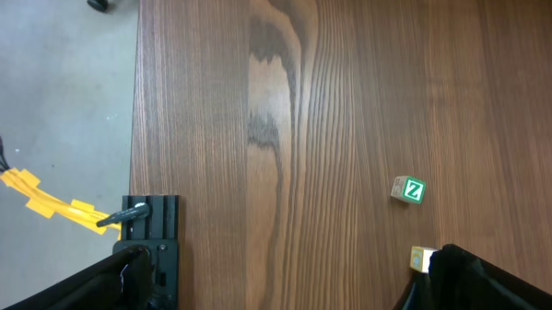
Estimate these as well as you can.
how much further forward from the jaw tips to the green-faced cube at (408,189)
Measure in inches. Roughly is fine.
11
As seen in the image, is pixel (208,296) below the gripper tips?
yes
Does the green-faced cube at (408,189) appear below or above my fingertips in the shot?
above
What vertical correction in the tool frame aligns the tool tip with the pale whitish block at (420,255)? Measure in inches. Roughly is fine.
9 down
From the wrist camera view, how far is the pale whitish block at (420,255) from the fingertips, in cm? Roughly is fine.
37
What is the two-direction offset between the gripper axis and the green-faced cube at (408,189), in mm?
151 right, then 145 down
